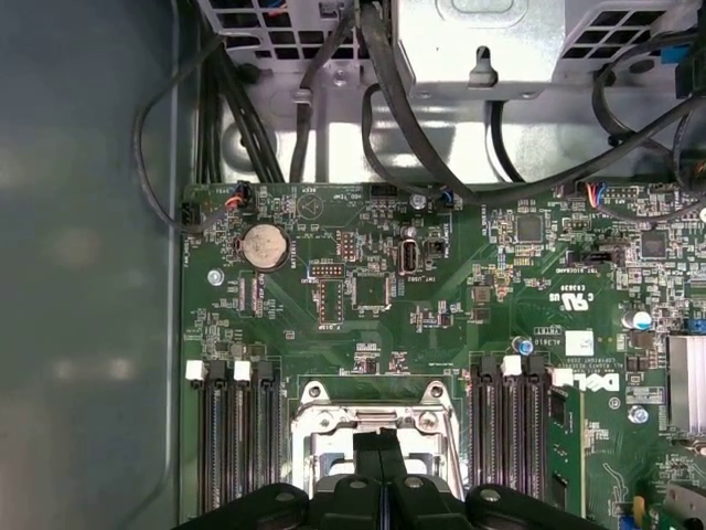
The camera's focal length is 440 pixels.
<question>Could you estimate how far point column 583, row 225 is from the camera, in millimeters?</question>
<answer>203</answer>
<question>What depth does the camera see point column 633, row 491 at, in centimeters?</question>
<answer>19.8</answer>
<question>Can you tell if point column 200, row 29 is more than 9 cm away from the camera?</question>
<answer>yep</answer>
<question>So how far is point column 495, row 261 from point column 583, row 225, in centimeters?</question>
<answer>4.4</answer>
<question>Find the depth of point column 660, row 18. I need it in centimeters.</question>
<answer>18.0</answer>
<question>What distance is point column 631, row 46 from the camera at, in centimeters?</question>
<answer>20.2</answer>
